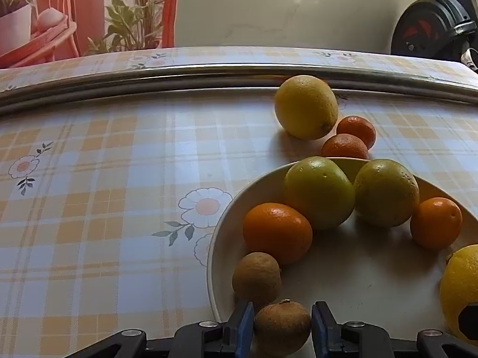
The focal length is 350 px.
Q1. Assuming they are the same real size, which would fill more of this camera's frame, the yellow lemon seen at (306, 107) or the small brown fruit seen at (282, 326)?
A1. The small brown fruit.

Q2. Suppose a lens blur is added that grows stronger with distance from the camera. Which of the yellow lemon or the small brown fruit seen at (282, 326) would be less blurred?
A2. The small brown fruit.

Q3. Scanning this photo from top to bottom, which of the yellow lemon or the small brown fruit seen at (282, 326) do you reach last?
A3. The small brown fruit.

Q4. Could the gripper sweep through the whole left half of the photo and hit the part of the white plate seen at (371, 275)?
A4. No.

